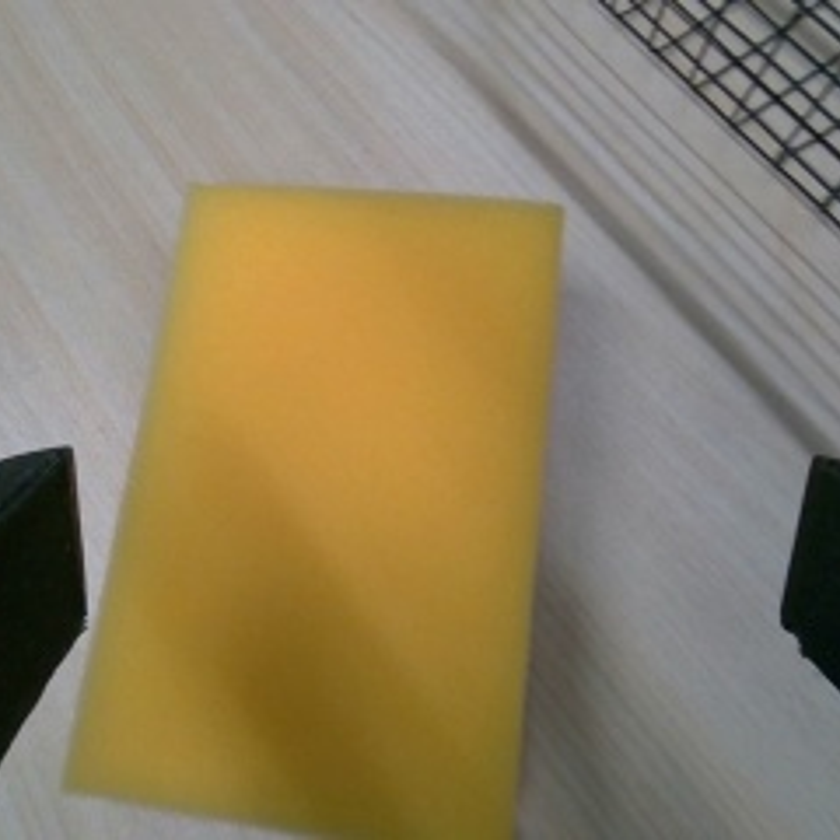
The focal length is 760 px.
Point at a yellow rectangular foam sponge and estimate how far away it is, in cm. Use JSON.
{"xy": [302, 684], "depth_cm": 11.8}
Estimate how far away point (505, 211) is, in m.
0.134
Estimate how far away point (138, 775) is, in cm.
11.7
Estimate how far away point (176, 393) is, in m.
0.132
